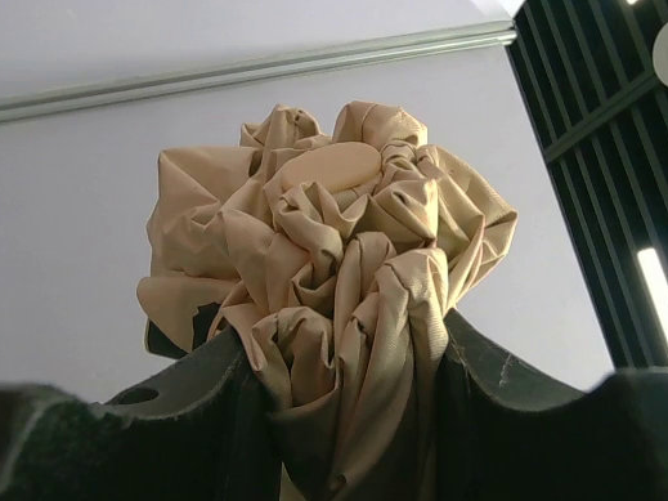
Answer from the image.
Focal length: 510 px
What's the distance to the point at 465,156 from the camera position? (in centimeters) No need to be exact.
Approximately 86 cm
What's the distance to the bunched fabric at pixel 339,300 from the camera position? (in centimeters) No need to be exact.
Approximately 10 cm
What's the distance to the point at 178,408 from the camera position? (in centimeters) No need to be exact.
Approximately 6 cm
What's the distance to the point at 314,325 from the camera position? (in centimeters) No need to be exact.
Approximately 9 cm
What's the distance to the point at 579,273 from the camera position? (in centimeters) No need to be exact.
Approximately 83 cm
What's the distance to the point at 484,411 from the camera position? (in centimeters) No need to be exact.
Approximately 6 cm
